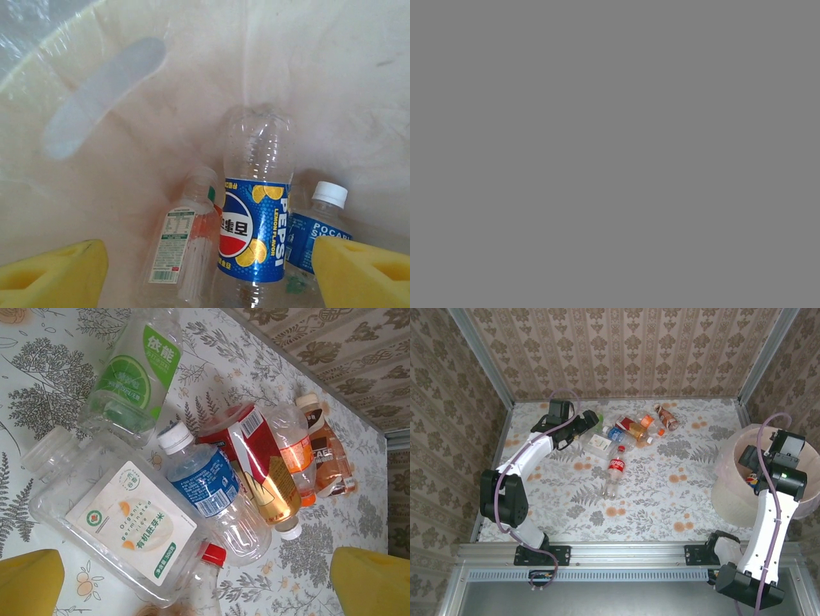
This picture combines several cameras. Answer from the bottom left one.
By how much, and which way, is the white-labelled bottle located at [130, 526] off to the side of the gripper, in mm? 49 mm to the left
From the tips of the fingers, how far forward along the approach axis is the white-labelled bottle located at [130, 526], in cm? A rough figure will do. 10 cm
